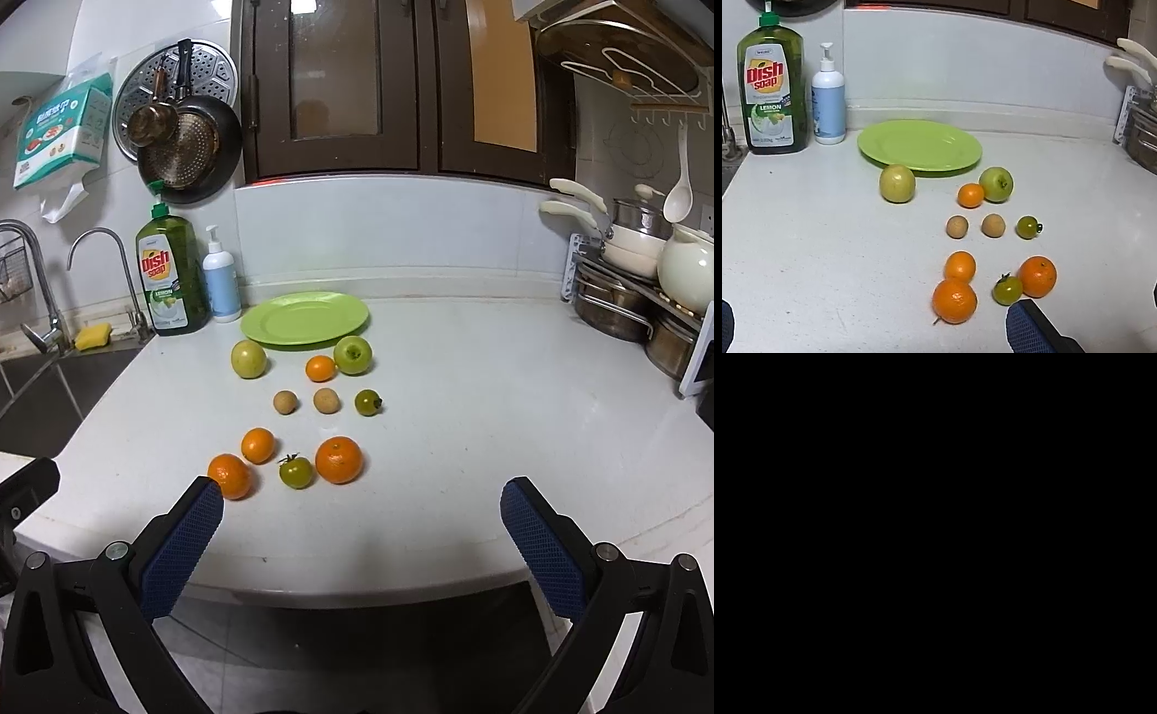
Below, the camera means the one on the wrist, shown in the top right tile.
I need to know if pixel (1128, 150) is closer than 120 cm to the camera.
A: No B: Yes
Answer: B: Yes
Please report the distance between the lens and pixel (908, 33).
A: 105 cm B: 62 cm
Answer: B: 62 cm
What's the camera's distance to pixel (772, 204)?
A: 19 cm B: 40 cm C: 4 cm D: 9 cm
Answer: B: 40 cm
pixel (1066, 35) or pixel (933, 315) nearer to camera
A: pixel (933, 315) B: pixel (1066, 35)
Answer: A: pixel (933, 315)
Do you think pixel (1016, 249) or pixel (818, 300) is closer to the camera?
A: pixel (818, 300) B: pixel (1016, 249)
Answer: A: pixel (818, 300)
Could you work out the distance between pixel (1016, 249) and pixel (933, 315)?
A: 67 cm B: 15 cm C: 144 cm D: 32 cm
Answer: B: 15 cm
